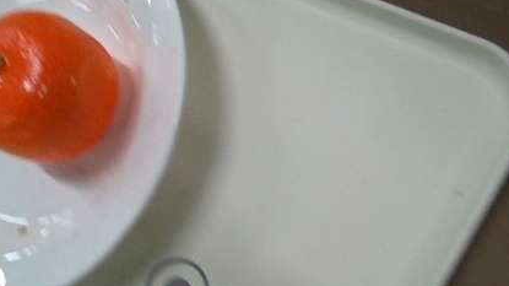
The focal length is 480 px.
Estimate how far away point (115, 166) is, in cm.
25.8
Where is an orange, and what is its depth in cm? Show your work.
Location: (39, 88)
Edges: (16, 153), (61, 17)
Size in pixels = √((61 − 16)² + (153 − 17)²) = 143 px
True size ≈ 7.1 cm
Distance = focal length × true size ÷ size in pixels = 480 × 7.1 ÷ 143 = 23.8 cm
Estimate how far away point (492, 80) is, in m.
0.206
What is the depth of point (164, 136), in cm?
23.2
